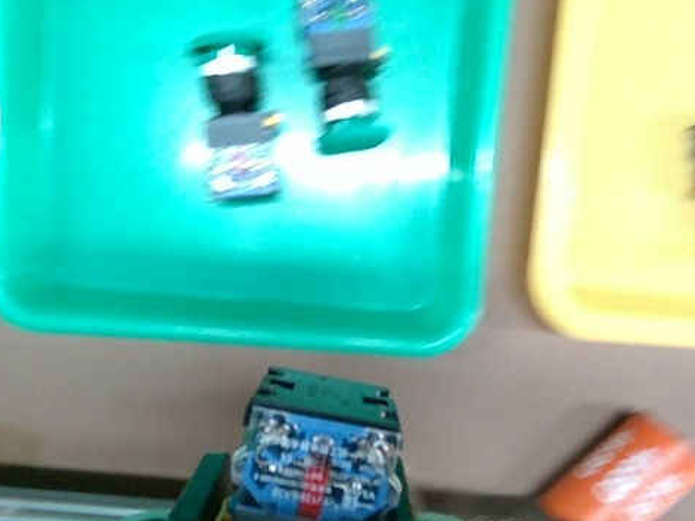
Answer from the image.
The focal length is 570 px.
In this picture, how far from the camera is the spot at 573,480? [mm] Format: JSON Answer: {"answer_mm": 320}
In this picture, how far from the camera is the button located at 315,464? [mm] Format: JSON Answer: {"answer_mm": 132}
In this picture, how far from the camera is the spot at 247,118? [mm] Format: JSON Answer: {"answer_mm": 276}
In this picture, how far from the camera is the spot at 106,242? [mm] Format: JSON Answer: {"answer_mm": 304}
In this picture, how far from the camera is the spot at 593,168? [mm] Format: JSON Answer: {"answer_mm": 320}
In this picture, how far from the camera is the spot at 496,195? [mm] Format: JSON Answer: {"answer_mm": 317}
